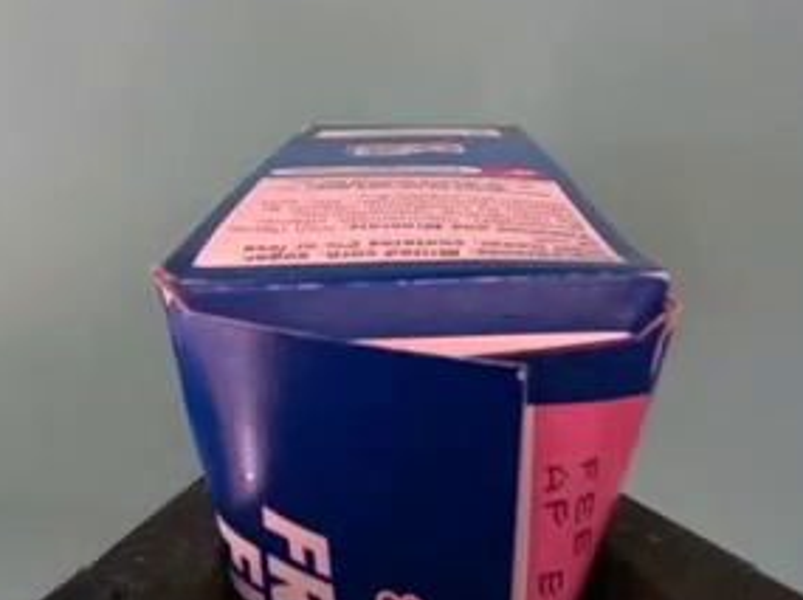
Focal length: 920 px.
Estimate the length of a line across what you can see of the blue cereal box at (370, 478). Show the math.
True span ≈ 3.2 cm
Edge pixels: (207, 478), (624, 478)
Span in the image = 624 - 207 = 417 px
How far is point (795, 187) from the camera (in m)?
0.215
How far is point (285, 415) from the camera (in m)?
0.067
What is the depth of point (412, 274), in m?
0.067
